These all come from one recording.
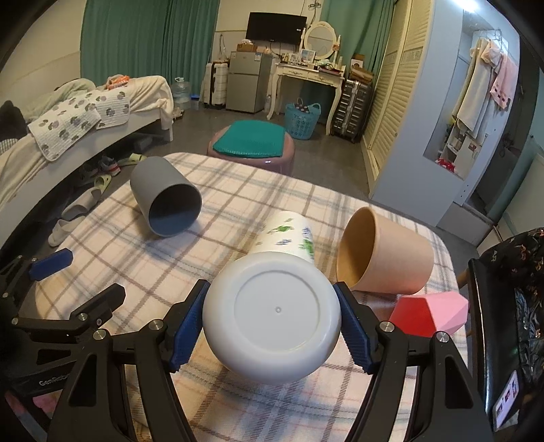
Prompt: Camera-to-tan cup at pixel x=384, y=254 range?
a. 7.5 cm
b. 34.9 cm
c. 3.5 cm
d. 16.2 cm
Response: d.

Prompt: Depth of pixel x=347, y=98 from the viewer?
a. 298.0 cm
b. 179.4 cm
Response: b.

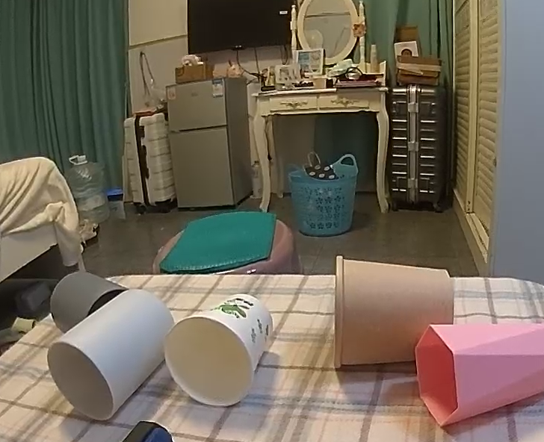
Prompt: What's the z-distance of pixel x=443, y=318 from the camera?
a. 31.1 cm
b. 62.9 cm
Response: a.

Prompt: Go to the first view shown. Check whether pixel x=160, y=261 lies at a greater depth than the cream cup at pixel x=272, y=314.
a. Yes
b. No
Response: a.

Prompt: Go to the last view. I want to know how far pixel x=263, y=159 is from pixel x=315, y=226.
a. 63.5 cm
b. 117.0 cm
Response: a.

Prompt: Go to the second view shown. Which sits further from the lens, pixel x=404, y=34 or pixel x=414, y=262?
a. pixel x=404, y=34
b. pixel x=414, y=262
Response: a.

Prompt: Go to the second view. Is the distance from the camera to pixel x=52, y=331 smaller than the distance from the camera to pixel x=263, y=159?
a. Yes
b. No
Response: a.

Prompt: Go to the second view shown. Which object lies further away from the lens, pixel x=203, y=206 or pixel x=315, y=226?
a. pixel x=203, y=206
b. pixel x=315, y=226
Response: a.

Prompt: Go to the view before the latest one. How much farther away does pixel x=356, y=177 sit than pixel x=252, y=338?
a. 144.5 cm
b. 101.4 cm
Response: a.

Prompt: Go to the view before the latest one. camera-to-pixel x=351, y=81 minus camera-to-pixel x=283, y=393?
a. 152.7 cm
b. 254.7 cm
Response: a.

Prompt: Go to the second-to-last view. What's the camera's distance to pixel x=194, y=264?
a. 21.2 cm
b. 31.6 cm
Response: a.

